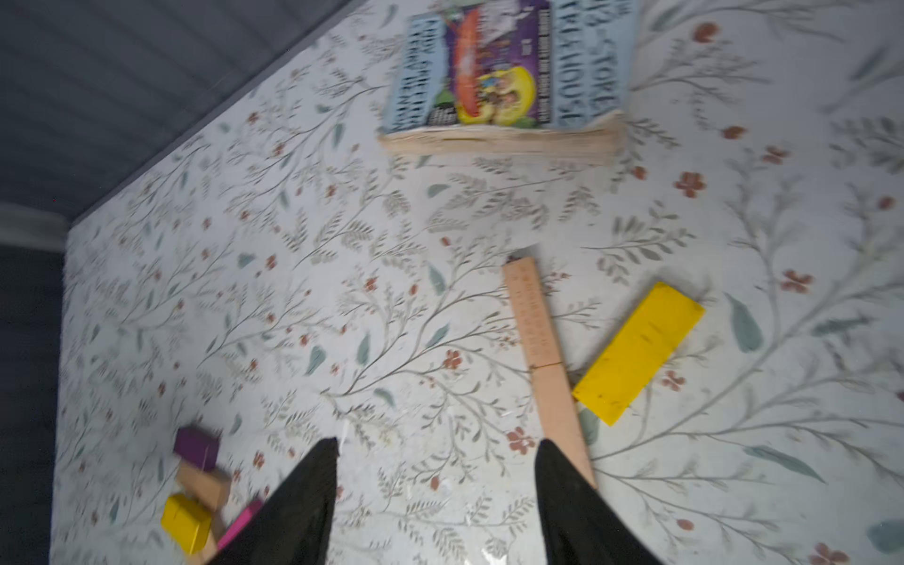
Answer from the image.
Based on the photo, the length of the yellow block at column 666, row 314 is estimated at 9 cm.
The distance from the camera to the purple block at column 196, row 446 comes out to 36 cm.
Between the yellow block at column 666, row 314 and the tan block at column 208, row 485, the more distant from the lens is the tan block.
